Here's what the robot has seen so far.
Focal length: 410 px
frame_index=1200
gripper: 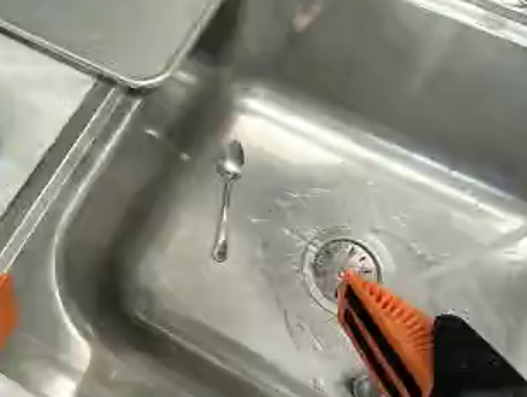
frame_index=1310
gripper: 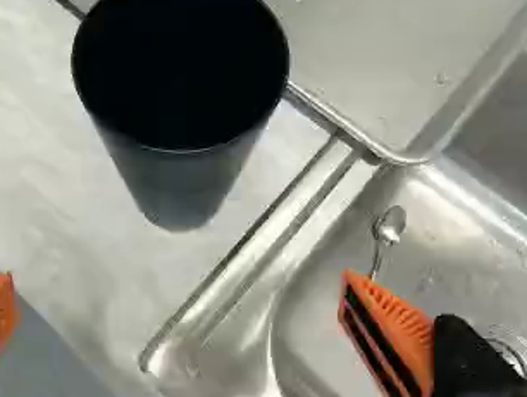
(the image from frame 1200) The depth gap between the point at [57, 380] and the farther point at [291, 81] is 29.3 centimeters.
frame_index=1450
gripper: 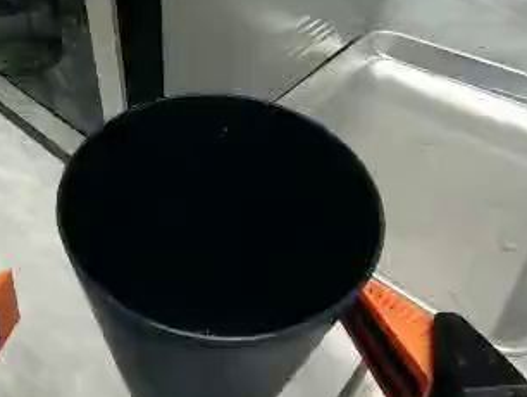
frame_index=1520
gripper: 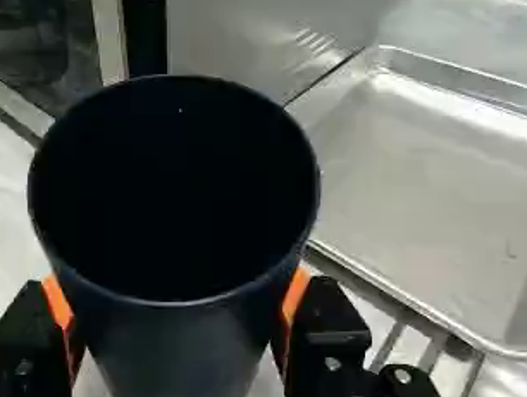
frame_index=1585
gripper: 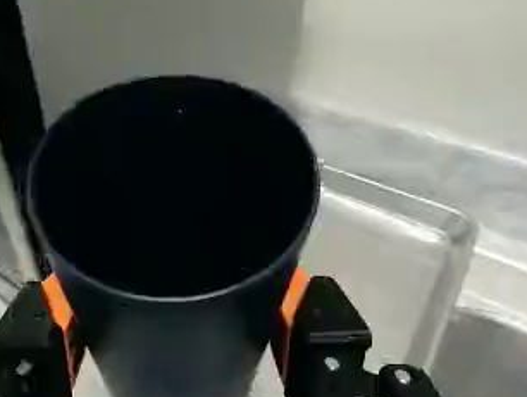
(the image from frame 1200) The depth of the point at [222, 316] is 50.4 centimeters.
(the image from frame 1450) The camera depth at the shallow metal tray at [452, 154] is 41.0 centimeters.
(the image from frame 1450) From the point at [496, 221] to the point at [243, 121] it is 27.8 centimeters.
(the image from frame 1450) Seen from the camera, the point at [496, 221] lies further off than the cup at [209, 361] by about 26.2 centimeters.
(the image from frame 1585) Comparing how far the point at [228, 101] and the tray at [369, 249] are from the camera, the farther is the tray at [369, 249].
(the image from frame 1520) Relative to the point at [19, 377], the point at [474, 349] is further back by 17.6 centimeters.
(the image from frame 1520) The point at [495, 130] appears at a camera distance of 46.0 centimeters.
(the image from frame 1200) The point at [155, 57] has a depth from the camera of 34.5 centimeters.
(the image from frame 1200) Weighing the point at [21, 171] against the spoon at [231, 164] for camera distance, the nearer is the point at [21, 171].
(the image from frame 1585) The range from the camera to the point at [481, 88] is 49.2 centimeters.
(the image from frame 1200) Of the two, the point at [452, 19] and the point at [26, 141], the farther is the point at [452, 19].
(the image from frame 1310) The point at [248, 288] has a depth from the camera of 30.4 centimeters.
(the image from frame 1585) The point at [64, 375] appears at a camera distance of 12.4 centimeters.
